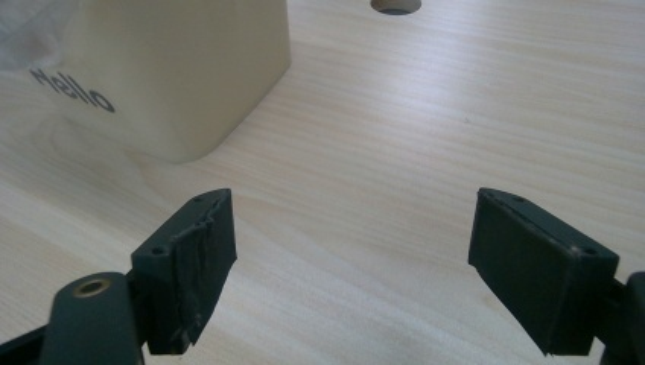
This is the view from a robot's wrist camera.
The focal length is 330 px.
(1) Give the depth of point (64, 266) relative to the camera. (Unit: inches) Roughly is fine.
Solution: 7 in.
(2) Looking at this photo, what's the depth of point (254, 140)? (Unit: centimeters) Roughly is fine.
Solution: I'd estimate 22 cm.
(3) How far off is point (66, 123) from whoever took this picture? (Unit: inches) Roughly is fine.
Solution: About 10 in from the camera.
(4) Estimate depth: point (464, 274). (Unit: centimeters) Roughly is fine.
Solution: Roughly 16 cm from the viewpoint.
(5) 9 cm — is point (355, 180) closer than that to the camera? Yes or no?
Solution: no
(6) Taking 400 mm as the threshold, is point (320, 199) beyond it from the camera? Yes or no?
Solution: no
